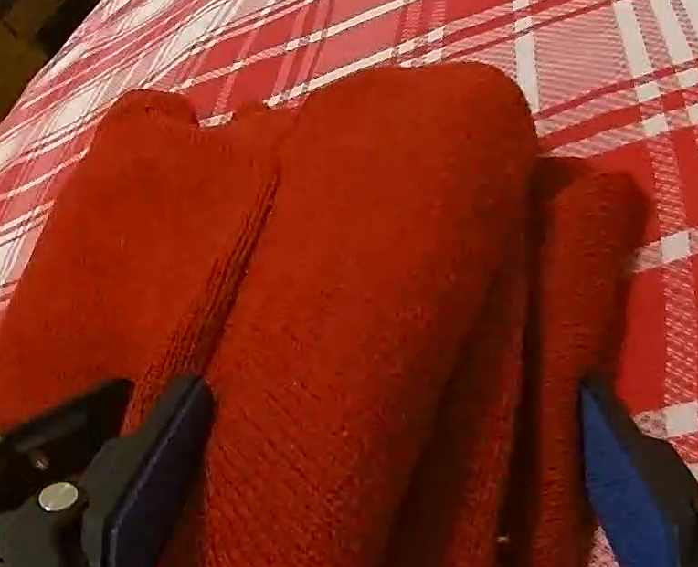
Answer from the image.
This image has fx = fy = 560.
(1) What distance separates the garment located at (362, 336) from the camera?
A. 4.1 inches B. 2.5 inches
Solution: A.
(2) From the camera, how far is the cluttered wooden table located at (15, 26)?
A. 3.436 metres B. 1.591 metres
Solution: B.
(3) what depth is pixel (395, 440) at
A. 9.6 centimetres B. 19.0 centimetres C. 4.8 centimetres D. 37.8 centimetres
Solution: A.
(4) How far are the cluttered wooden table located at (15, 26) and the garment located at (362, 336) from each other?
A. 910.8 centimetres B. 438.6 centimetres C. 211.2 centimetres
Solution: C.
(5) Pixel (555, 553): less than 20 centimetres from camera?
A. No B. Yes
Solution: B.
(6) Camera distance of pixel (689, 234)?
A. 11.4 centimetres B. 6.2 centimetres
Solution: A.
